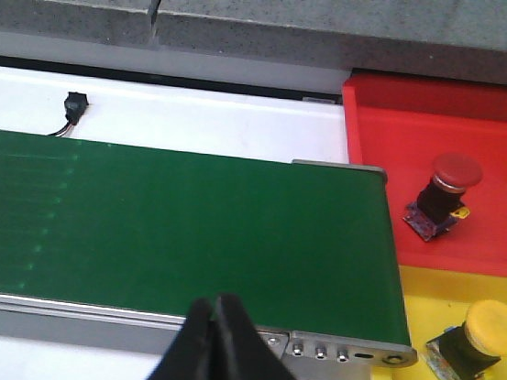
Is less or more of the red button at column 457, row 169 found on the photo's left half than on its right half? less
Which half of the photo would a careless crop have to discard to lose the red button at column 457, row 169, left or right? right
